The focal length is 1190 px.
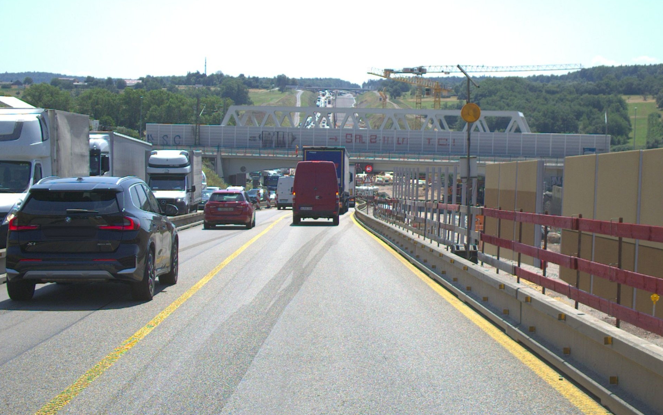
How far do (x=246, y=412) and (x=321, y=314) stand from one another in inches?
244

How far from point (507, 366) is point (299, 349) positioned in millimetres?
2058

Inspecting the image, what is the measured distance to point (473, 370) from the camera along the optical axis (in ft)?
32.7

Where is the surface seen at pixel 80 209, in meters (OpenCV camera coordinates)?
(-3.00, 0.02, 14.23)

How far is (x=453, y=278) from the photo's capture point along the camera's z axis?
18.5 meters

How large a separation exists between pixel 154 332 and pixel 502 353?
3.59 meters

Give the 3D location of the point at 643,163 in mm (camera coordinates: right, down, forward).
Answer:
(8451, -1175, 32283)

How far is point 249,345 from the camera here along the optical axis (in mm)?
11320

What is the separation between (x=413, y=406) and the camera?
8.26 metres

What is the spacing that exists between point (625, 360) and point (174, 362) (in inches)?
154

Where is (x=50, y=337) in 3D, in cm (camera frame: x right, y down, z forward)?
(-278, 128, 1181)

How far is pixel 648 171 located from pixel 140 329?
72.6 ft

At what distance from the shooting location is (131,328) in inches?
498

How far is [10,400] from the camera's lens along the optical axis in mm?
8267

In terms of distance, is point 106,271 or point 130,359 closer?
point 130,359

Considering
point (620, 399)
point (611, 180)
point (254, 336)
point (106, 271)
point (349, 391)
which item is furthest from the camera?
point (611, 180)

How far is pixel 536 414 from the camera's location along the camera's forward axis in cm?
800

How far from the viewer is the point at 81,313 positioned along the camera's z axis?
45.9 ft

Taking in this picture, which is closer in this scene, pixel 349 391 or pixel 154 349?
pixel 349 391

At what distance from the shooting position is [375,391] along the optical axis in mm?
8864

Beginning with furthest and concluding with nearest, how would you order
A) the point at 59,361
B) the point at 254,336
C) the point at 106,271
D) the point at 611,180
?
the point at 611,180, the point at 106,271, the point at 254,336, the point at 59,361

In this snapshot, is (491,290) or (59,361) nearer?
(59,361)

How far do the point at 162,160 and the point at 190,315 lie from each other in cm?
4335
